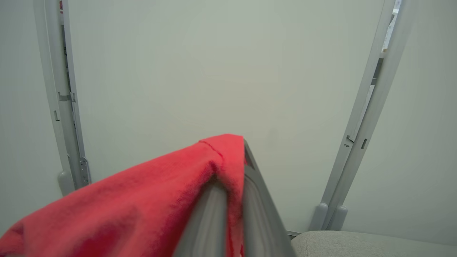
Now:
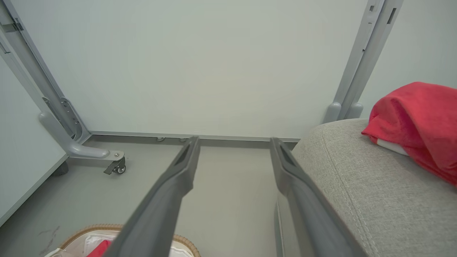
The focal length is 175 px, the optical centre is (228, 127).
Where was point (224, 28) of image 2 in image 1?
[234, 132]
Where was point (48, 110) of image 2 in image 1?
[68, 168]
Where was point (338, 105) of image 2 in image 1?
[325, 205]
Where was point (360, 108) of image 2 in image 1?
[345, 211]
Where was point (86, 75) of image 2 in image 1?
[112, 144]
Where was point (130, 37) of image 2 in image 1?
[160, 125]
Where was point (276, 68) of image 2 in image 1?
[272, 167]
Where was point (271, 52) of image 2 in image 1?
[269, 154]
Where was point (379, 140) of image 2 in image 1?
out of view
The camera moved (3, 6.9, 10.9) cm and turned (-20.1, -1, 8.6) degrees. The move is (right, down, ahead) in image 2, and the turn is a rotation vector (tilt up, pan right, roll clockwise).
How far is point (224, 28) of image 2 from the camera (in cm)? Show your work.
In image 1: (234, 132)
Lens distortion: small
Corrected for the turn = (234, 132) rotated by (20.1, 1, -8.6) degrees = (233, 68)
Parallax in y = 68 − 28 = 40 px
Pixels from centre = 68 − 127 = -59 px
Depth = (focal length × move down − pixels from centre × move ahead) ÷ parallax = (175 × 6.9 − (-59) × 10.9) ÷ 40 = (1207.5 − (-643.1)) ÷ 40 = 1850.6 ÷ 40 = 46.3 cm
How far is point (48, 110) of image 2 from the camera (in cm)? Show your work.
In image 1: (68, 168)
Lens distortion: too large to triangulate
Depth by eye ≈ 55.1 cm
